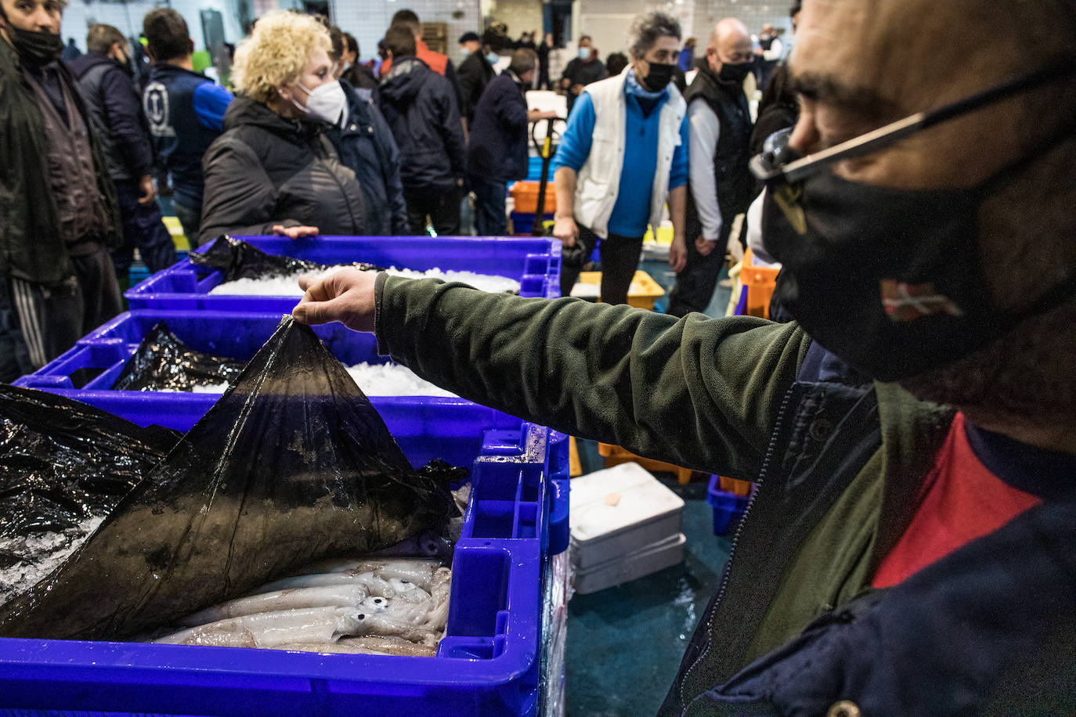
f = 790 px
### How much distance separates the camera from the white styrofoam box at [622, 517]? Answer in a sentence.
The white styrofoam box at [622, 517] lies at roughly 7.9ft from the camera.

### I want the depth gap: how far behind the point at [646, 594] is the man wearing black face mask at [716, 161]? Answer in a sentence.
Taking the point at [646, 594] as the reference, the man wearing black face mask at [716, 161] is farther away by 3.4ft.

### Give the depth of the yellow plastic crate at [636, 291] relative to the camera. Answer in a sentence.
The distance between the lens and the yellow plastic crate at [636, 291] is 11.4ft.

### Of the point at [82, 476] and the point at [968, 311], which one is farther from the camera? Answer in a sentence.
Out of the point at [968, 311] and the point at [82, 476], the one further from the camera is the point at [82, 476].

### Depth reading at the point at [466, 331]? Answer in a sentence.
Seen from the camera, the point at [466, 331] lies at a depth of 4.2ft.

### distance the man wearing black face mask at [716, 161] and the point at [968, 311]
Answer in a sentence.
The estimated distance from the point at [968, 311] to the man wearing black face mask at [716, 161] is 8.9ft.

